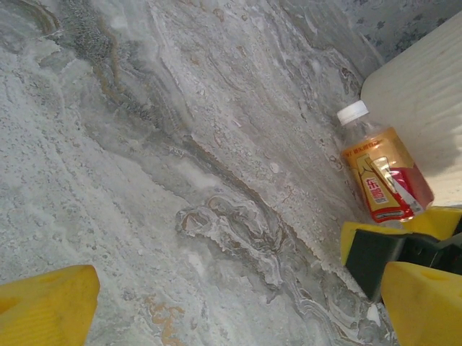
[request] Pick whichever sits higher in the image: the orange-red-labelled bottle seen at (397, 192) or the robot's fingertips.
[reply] the orange-red-labelled bottle seen at (397, 192)
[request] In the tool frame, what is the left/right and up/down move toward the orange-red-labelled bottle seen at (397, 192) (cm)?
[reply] 16.5 right / 7.2 down
